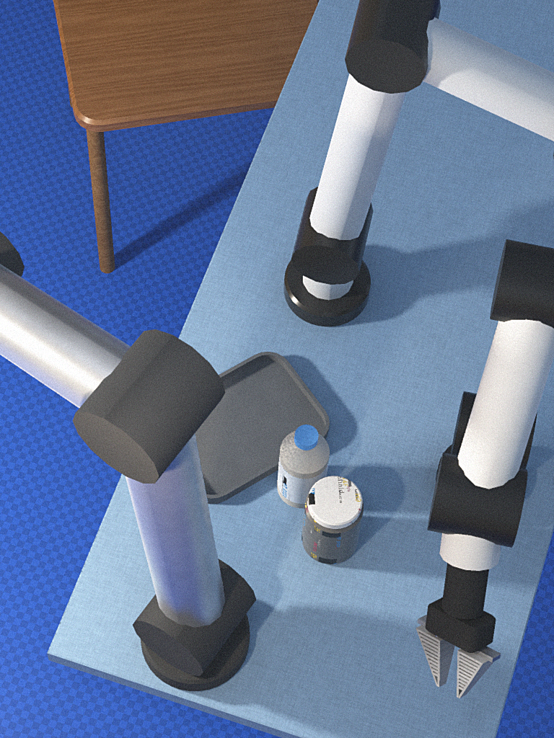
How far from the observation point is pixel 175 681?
2.23 meters

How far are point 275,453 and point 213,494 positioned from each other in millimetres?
103

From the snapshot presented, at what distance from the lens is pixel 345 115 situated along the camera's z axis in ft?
7.07

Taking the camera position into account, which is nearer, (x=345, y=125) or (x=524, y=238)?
(x=345, y=125)

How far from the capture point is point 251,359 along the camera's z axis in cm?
246.8

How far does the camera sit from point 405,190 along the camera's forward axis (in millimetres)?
2636

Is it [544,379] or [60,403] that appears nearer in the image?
[544,379]

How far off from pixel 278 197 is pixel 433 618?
2.683 feet

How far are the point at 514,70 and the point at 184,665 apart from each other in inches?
31.98

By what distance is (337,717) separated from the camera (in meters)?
2.24

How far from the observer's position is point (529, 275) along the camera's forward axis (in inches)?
72.99

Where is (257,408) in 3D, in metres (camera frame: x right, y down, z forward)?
(-0.026, 0.054, 2.449)

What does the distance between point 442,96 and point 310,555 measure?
31.01 inches

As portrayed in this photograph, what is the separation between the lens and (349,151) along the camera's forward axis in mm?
2195

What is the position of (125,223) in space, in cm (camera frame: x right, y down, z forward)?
(-28.2, -27.1, 333.9)

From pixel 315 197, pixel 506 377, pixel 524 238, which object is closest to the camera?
pixel 506 377

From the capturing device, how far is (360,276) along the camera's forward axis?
8.268ft
